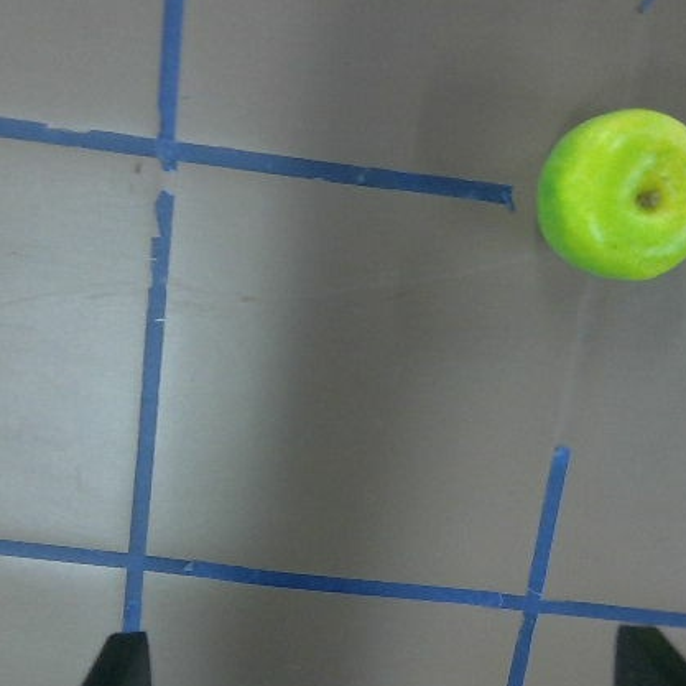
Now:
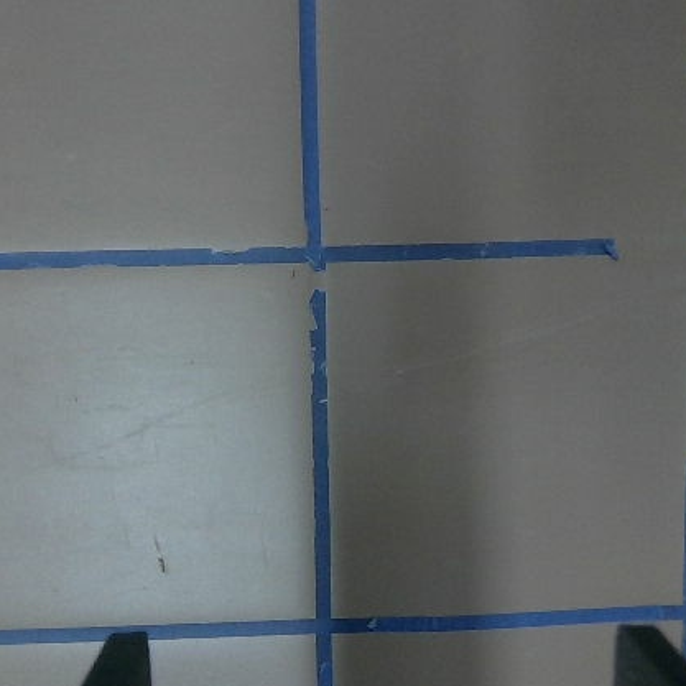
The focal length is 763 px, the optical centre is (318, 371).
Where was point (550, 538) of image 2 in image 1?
[391, 505]
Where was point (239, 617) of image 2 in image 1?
[42, 540]
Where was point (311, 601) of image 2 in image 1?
[125, 533]
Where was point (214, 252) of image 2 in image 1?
[49, 128]
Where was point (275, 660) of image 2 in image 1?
[77, 590]
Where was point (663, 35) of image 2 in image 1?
out of view
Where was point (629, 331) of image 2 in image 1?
[513, 293]
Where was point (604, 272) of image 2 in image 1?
[496, 221]
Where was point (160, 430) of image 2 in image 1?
out of view
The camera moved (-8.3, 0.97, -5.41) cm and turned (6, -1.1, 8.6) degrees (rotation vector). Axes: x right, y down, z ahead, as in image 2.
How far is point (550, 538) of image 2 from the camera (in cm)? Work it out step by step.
In image 1: (391, 505)
Lens distortion: small
With the camera's turn undone = (391, 505) rotated by (-6, 1.1, -8.6) degrees = (433, 575)
Disparity in x = 433 - 550 = -117 px
Pixels from centre = 433 - 318 = 115 px
Depth = (focal length * move right - pixels from centre * move ahead) / disparity = (763 * (-8.3) - 115 * (-5.41)) / (-117) = (-6332.9 - (-622.15)) / (-117) = -5710.75 / (-117) = 48.8 cm
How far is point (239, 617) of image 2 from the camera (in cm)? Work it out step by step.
In image 1: (42, 540)
Lens distortion: small
With the camera's turn undone = (42, 540) rotated by (-6, 1.1, -8.6) degrees = (85, 664)
Disparity in x = 85 - 239 = -154 px
Pixels from centre = 85 - 318 = -233 px
Depth = (focal length * move right - pixels from centre * move ahead) / disparity = (763 * (-8.3) - (-233) * (-5.41)) / (-154) = (-6332.9 - 1260.53) / (-154) = -7593.43 / (-154) = 49.3 cm
